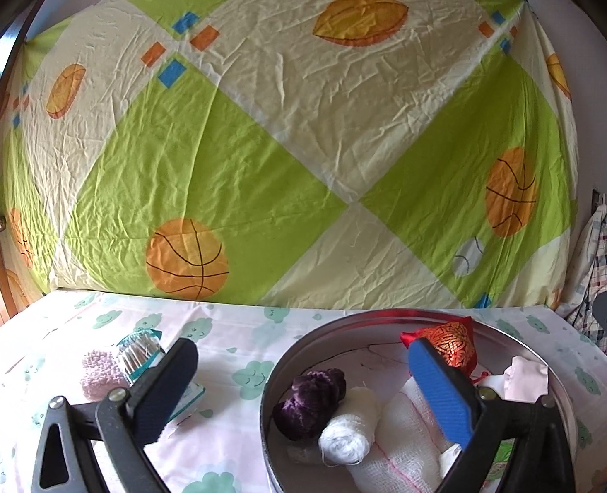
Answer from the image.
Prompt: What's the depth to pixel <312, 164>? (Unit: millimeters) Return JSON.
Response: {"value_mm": 318}

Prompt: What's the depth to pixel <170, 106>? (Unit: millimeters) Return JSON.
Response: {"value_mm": 288}

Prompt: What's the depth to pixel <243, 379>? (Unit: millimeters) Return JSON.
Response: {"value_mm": 243}

